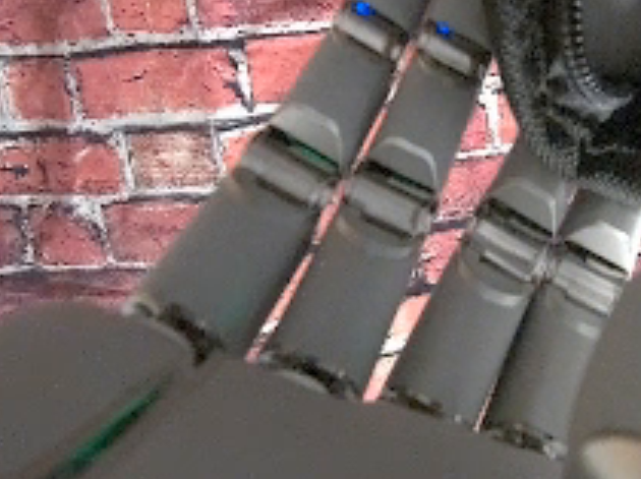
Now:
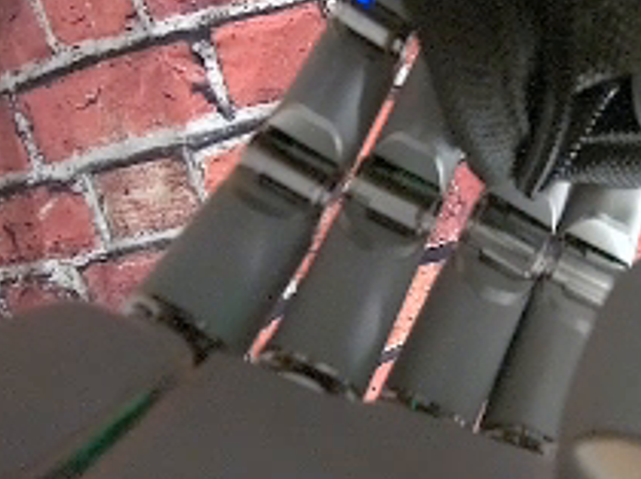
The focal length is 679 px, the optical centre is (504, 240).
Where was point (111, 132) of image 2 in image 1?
[150, 105]
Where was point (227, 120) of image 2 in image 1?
[248, 112]
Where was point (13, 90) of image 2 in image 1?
[68, 56]
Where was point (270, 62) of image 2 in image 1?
[286, 72]
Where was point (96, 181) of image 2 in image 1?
[129, 139]
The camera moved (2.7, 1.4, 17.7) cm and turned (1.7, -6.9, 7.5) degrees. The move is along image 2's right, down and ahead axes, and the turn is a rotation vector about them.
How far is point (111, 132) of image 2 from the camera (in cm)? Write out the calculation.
In image 1: (150, 105)
Lens distortion: small, but non-square pixels can throw off triangulation
Depth ~ 51.7 cm
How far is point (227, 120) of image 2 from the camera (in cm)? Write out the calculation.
In image 1: (248, 112)
Lens distortion: small, but non-square pixels can throw off triangulation
Depth ~ 50.2 cm
